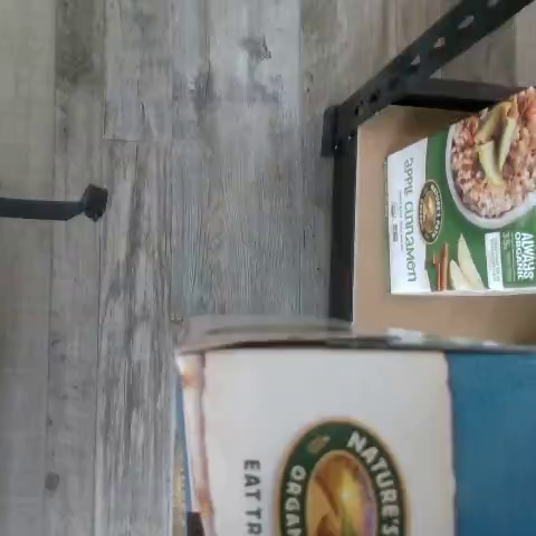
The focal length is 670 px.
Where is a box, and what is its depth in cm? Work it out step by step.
Pixel: (462, 183)
Edges: (461, 120), (461, 293)
Size in pixels = 293 - 120 = 173 px
Real size ≈ 12.5 cm
Distance = focal length × real size / size in pixels = 670 × 12.5 / 173 = 48.4 cm
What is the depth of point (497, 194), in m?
0.45
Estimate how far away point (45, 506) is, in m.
0.65
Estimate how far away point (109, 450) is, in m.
0.66
